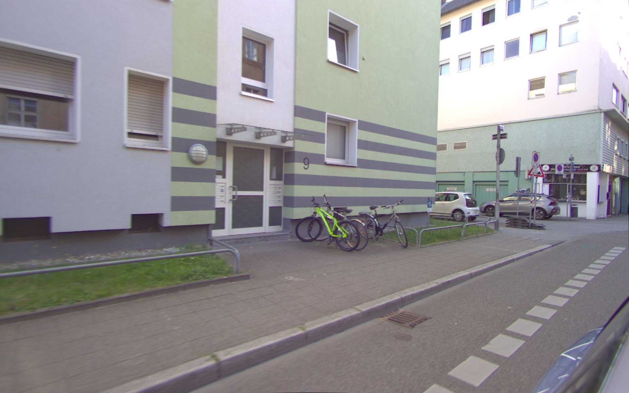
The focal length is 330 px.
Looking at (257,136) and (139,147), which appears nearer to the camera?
(139,147)

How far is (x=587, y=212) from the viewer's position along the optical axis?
21084mm

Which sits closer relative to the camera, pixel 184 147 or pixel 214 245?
pixel 184 147

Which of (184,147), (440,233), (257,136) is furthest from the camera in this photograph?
(440,233)

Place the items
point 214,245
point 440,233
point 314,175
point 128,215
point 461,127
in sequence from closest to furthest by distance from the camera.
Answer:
point 128,215, point 214,245, point 314,175, point 440,233, point 461,127

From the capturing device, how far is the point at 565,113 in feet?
67.8

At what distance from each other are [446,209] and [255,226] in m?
12.2

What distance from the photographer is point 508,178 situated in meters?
23.3

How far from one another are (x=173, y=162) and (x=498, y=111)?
24.4m

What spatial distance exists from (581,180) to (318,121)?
2140cm

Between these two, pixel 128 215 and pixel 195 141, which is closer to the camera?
pixel 128 215

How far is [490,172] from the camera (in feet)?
79.0

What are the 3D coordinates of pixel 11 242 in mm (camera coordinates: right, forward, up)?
(-4571, 4972, -732)

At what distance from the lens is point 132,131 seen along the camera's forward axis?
6.26 m

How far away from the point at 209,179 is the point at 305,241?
107 inches

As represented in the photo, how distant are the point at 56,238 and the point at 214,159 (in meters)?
3.18

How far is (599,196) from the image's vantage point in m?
19.5

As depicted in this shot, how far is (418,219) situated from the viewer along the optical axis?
12.4 meters

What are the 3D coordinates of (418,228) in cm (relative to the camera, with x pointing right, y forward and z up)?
(339, 1018, -108)

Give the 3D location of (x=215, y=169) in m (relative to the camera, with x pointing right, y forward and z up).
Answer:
(-1.99, 6.86, 0.48)

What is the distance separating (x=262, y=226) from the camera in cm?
822

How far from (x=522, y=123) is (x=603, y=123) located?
4.24 meters

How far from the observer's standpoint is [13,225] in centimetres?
509
